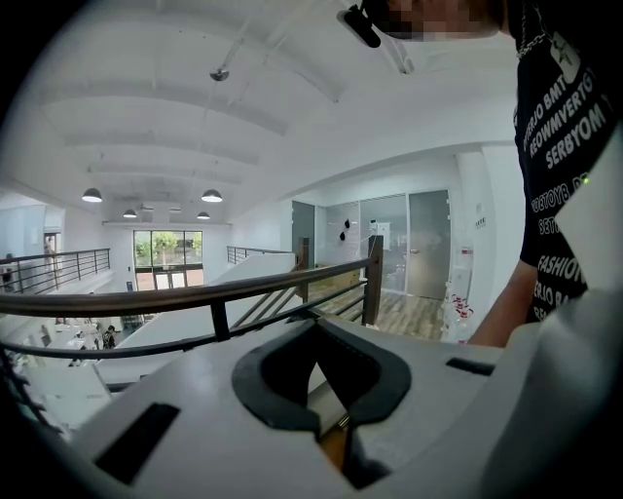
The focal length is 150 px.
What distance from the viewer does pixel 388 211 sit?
3.494 m

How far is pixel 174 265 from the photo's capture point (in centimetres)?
506.5

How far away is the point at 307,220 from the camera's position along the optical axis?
14.618 feet

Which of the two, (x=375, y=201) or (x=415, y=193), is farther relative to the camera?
(x=375, y=201)

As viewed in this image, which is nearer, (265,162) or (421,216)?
(421,216)

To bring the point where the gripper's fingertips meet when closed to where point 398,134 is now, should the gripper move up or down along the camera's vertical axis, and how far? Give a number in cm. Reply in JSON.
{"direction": "up", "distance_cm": 142.3}

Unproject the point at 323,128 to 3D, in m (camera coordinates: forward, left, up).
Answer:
(2.172, -0.197, 2.127)

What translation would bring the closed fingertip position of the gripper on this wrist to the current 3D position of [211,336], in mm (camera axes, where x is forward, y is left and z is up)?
(405, 446, -328)

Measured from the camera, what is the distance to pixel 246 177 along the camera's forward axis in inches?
183.90

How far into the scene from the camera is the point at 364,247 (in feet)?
13.192

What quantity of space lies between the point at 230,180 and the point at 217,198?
2025 millimetres

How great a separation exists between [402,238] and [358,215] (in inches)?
54.63

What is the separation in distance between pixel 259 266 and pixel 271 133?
3.149 metres

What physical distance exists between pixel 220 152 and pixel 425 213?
5.512 metres

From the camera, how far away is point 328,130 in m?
2.103

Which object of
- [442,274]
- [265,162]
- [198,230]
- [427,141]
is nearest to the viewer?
[427,141]

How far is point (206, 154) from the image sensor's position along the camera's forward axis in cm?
322.1

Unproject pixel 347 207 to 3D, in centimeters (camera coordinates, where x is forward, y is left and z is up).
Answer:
(439.6, -106.3, 129.5)

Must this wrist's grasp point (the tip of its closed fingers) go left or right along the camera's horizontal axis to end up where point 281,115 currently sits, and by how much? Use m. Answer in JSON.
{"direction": "left", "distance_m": 0.660}

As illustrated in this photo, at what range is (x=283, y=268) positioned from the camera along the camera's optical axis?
8.532 ft

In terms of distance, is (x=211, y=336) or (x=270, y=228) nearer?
(x=211, y=336)

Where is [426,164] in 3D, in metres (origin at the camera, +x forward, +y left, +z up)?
(2.683, -2.689, 2.000)

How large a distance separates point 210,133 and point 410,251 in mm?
5616

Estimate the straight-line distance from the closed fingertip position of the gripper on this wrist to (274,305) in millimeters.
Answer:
2526

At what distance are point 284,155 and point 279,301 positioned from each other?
3.108 meters

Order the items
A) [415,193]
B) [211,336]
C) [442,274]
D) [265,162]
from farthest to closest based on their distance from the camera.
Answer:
[265,162], [415,193], [442,274], [211,336]

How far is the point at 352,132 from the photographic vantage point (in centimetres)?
179.6
